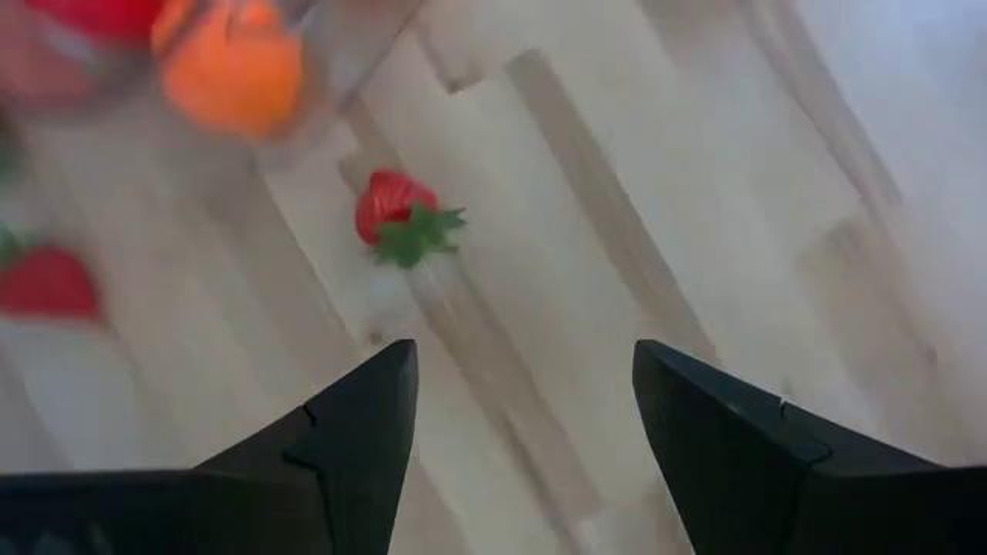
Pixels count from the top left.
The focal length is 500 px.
How much does the wrist need to advance for the fingertips to be even with the strawberry at pixel (406, 225)? Write numbers in words. Answer: Nine centimetres
Before approaching the strawberry at pixel (406, 225), how far must I move horizontally and vertically to be lined up? Write numbers in words. Answer: Left four centimetres and up one centimetre
